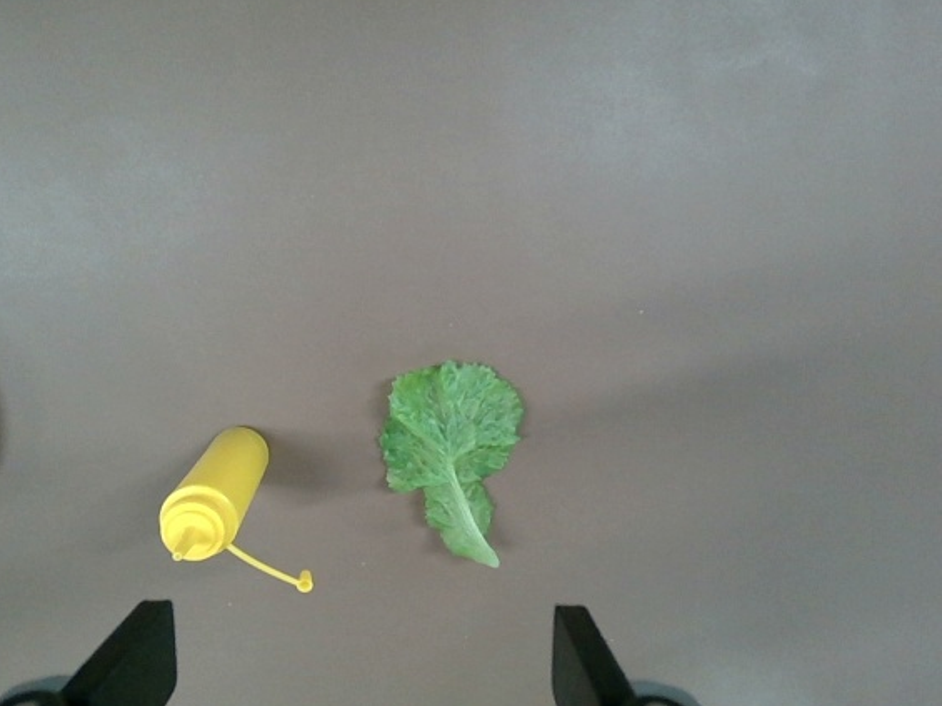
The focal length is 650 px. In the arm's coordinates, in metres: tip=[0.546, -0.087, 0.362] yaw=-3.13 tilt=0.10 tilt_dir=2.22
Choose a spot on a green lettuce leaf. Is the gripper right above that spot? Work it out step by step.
Green lettuce leaf: pixel (447, 436)
Going straight down, the gripper lands at: (366, 370)
Error right in the image ≈ 0.062 m
Error up in the image ≈ -0.052 m
Image right, in the arm's axes = (cos(yaw), sin(yaw)) = (cos(-3.13), sin(-3.13)) = (-1.000, -0.012)
Image up, in the arm's axes = (-sin(yaw), cos(yaw)) = (0.012, -1.000)
Move = error right × image right + error up × image up = 0.062 × (-1.000, -0.012) + (-0.052) × (0.012, -1.000) = (-0.063, 0.051) m
New position = tip + move = (0.546, -0.087) + (-0.063, 0.051) = (0.483, -0.036) m
Length of the move = √((-0.063)² + 0.051²) = 0.081 m
Lined up (within 0.02 m)? 0.081 ≥ 0.02, so no
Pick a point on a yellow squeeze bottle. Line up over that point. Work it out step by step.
Yellow squeeze bottle: pixel (202, 514)
Going straight down, the gripper lands at: (366, 370)
Error right in the image ≈ -0.100 m
Error up in the image ≈ -0.058 m
Image right, in the arm's axes = (cos(yaw), sin(yaw)) = (cos(-3.13), sin(-3.13)) = (-1.000, -0.012)
Image up, in the arm's axes = (-sin(yaw), cos(yaw)) = (0.012, -1.000)
Move = error right × image right + error up × image up = -0.100 × (-1.000, -0.012) + (-0.058) × (0.012, -1.000) = (0.099, 0.059) m
New position = tip + move = (0.546, -0.087) + (0.099, 0.059) = (0.645, -0.028) m
Length of the move = √(0.099² + 0.059²) = 0.115 m
Lined up before the move (within 0.02 m)? 0.115 ≥ 0.02, so no
